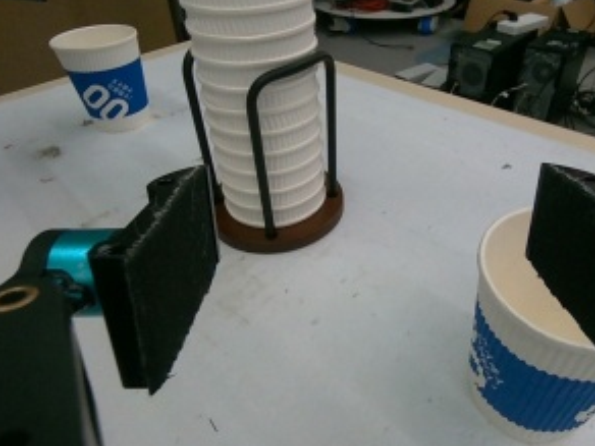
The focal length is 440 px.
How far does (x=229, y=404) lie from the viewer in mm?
234

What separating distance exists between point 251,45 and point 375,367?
18.9 centimetres

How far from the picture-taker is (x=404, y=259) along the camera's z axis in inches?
11.93

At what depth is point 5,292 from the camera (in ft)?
0.233

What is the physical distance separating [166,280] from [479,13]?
2.784 metres

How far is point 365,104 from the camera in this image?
50.1 cm

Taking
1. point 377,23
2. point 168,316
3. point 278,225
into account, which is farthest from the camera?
point 377,23

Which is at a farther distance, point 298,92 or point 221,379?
point 298,92

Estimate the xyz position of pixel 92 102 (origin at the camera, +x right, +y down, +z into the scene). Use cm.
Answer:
(-20.5, -12.2, 46.4)

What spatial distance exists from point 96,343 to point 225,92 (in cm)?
16.5

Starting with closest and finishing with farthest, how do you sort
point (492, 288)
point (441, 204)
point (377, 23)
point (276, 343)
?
1. point (492, 288)
2. point (276, 343)
3. point (441, 204)
4. point (377, 23)

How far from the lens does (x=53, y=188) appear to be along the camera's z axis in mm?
411

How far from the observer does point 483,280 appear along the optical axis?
0.165 metres

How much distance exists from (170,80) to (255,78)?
1.269ft

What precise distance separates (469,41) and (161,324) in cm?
171.1

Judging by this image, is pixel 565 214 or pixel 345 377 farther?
pixel 345 377

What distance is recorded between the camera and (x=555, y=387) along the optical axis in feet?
0.525

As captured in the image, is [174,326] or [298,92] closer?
[174,326]

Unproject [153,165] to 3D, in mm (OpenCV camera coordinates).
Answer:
(-133, -54, 427)

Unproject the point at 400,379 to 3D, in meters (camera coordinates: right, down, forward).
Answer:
(0.055, 0.084, 0.234)

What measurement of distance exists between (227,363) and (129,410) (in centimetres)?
5.3

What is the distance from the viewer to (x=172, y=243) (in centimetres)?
8.7

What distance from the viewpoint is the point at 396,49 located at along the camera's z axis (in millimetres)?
2535
